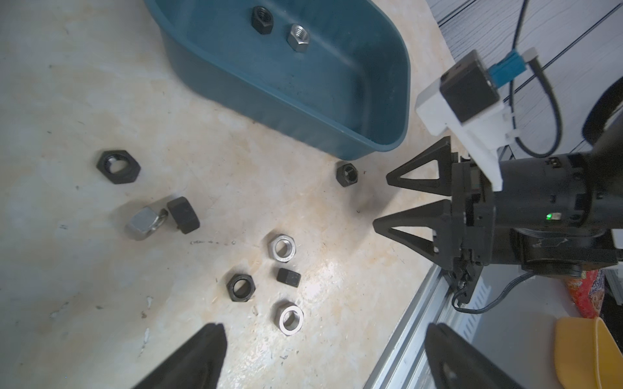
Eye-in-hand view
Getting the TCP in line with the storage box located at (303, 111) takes 0.01 m to the left and 0.07 m up.
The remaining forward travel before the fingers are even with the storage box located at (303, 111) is 0.13 m.
